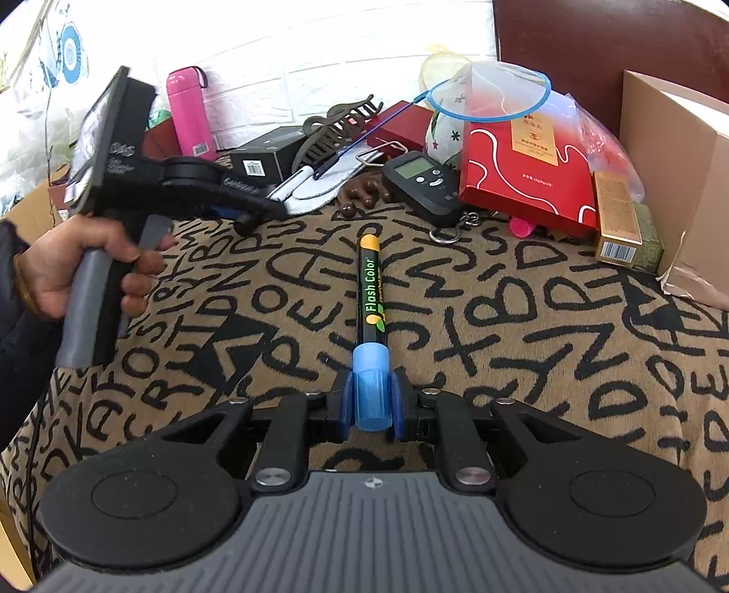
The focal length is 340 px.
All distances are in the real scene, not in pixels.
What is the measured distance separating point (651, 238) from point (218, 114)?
68.8 cm

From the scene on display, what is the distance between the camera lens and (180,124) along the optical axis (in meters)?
0.49

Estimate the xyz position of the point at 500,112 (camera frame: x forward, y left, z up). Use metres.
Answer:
(0.207, -0.091, 0.131)

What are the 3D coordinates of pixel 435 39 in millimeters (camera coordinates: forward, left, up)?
(344, -80, 332)

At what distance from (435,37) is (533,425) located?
456mm

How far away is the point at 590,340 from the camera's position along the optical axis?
16.2cm

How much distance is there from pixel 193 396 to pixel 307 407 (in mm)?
127

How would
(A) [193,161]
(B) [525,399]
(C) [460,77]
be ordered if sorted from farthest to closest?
1. (C) [460,77]
2. (A) [193,161]
3. (B) [525,399]

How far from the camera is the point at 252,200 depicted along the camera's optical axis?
22.6 cm

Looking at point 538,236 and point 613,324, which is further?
point 538,236

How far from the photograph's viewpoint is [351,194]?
310 millimetres

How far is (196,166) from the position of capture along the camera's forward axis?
0.18 m

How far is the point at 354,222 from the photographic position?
28.4cm

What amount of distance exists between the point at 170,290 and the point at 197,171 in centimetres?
12.4

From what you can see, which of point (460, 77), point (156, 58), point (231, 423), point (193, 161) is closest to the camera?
point (231, 423)

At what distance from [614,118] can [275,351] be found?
0.45 meters

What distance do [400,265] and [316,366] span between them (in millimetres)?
93

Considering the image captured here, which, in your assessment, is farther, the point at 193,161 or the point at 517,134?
the point at 517,134

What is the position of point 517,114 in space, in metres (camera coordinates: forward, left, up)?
(0.198, -0.100, 0.125)

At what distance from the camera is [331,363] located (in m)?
0.18

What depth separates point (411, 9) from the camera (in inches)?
12.75

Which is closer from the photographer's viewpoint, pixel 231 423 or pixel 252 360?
pixel 231 423

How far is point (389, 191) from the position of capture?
0.978 ft
